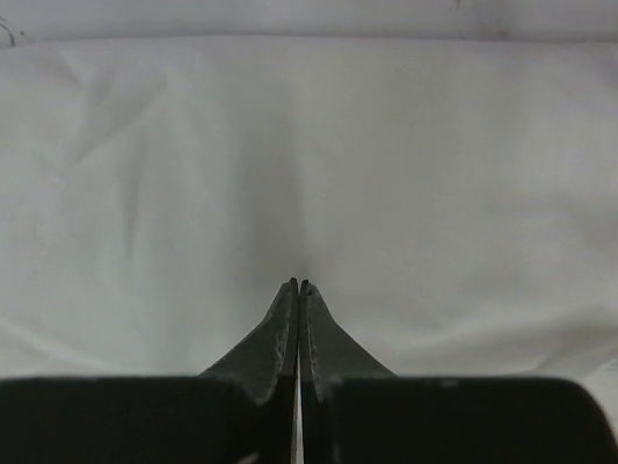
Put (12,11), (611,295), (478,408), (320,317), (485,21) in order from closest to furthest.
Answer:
(478,408)
(320,317)
(12,11)
(485,21)
(611,295)

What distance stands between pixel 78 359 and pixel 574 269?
18.4 cm

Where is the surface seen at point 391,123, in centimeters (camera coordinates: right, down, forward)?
(2.8, -3.6, 15.3)

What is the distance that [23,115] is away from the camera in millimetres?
126

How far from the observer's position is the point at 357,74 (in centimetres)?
14.7

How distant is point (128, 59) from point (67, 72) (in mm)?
17

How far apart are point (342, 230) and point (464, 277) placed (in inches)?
2.02

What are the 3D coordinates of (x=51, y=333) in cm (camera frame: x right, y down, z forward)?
(-8.3, 3.3, 14.4)

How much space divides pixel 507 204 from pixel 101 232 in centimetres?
14.1

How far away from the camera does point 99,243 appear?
14.1cm

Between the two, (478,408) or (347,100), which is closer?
(478,408)

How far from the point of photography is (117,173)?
0.137 m

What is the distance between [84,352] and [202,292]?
1.68 inches

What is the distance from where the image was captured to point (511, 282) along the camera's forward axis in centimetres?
17.3

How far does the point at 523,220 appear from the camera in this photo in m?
0.170

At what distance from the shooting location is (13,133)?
0.127 meters

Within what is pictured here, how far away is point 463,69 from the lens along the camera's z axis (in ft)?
0.505

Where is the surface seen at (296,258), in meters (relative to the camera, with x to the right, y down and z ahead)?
(-0.004, 0.009, 0.156)

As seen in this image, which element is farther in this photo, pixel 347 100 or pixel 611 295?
pixel 611 295

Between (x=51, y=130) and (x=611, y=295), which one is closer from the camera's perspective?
(x=51, y=130)

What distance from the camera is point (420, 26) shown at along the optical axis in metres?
0.155

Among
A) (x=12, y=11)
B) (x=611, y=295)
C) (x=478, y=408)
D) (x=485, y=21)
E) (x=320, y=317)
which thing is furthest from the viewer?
(x=611, y=295)

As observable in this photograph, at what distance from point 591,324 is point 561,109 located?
0.286ft
